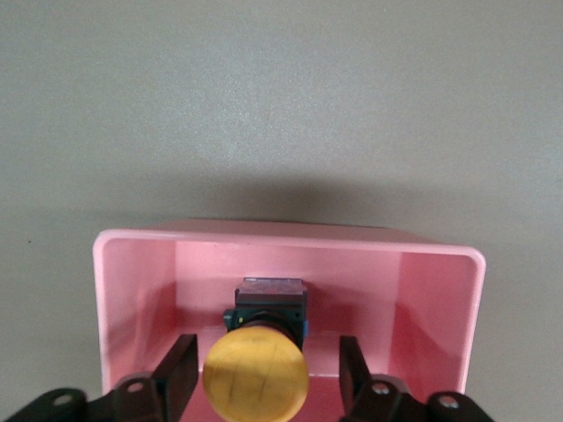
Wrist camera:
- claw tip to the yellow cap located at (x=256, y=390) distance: 38 millimetres
